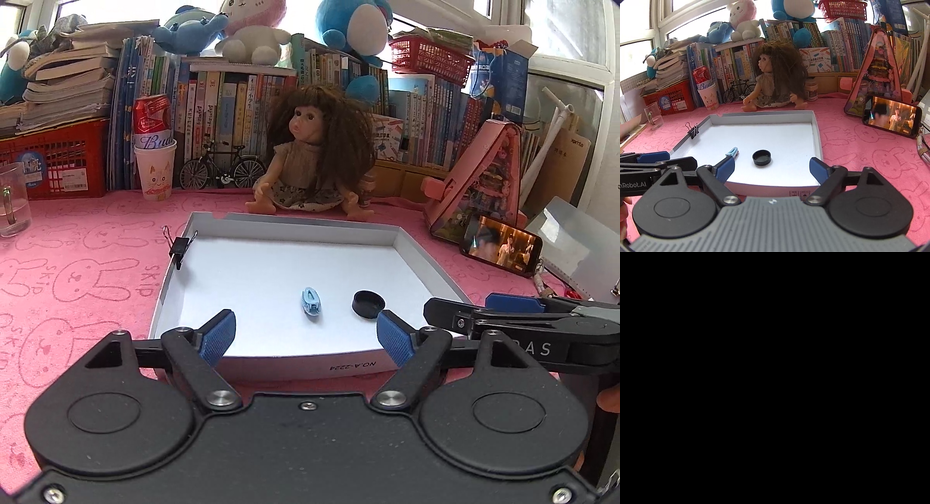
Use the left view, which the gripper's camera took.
distance camera to the shallow white box lid near 426,268 (centimeters)	35.2
lens-to-pink cloth near 78,280 distance (centimeters)	24.1
the surface at 409,10 or the surface at 91,85 in front	surface at 91,85
